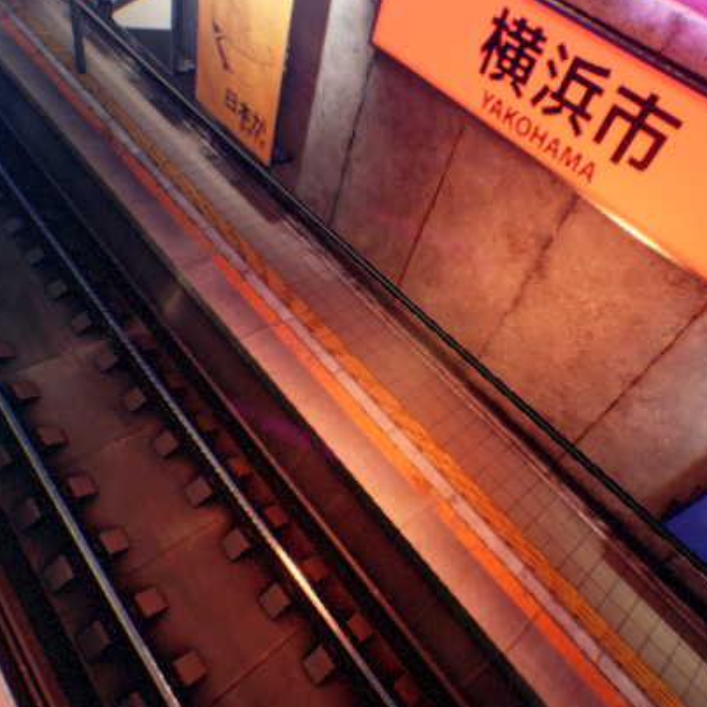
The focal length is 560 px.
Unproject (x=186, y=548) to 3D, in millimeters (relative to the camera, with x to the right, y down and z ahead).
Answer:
(-2395, 2801, 8423)

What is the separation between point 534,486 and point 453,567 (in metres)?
2.06

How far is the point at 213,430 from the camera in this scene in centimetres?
966

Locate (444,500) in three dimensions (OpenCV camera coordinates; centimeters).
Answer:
(138, 218, 844)

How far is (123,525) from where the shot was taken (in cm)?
844

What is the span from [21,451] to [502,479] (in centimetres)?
728

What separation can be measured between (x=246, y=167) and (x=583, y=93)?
8077 millimetres

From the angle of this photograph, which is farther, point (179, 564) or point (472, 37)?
point (179, 564)

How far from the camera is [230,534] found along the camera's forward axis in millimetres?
8574

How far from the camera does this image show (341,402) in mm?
9173

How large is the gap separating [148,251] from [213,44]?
162 inches

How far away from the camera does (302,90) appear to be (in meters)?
10.1

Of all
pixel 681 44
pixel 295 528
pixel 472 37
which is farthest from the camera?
pixel 295 528

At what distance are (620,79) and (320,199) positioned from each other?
618cm

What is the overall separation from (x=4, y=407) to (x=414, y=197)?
7111 mm

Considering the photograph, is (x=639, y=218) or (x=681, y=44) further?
(x=639, y=218)

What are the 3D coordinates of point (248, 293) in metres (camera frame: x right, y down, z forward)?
(-1.89, -1.10, 10.26)

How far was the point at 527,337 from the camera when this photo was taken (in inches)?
333

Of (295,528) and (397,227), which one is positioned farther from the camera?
(397,227)

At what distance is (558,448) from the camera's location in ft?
29.1

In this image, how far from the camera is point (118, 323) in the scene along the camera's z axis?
10263mm

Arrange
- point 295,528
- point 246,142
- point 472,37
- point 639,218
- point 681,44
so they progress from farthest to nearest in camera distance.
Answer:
point 246,142 > point 295,528 > point 472,37 > point 639,218 > point 681,44

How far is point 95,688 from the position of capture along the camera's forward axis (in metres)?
7.32
